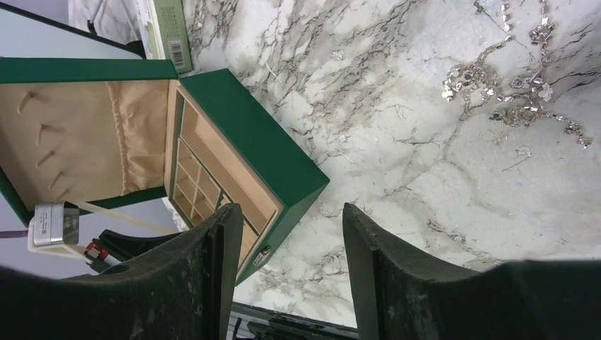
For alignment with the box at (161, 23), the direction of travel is left.
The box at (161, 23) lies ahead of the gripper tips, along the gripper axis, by 27 cm.
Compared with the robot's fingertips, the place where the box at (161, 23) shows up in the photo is higher.
